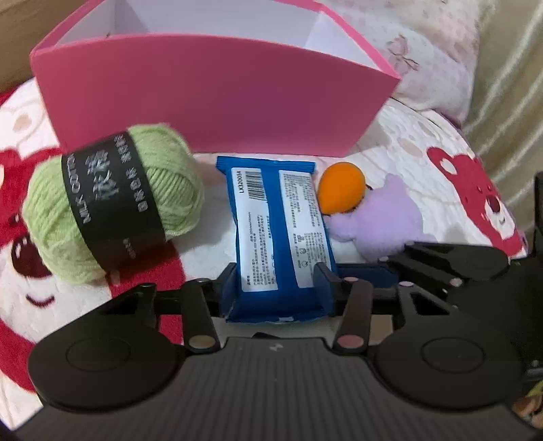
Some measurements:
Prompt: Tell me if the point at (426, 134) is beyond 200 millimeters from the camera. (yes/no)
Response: yes

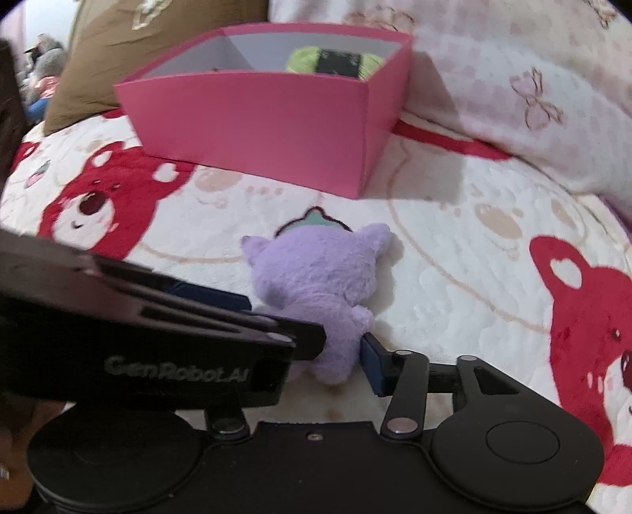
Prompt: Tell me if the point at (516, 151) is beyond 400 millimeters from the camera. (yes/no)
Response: no

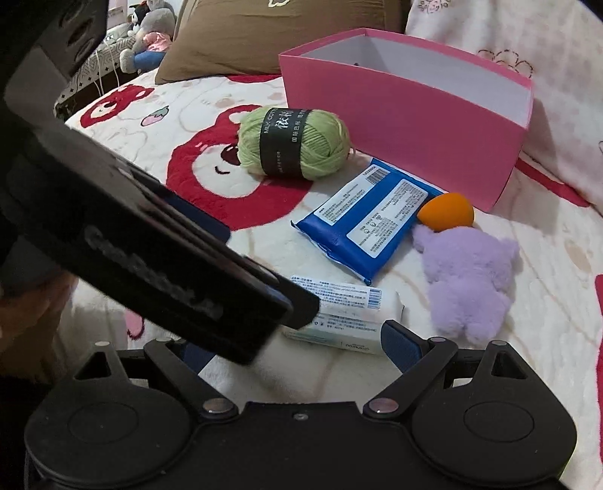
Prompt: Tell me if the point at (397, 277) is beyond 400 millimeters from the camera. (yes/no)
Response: no

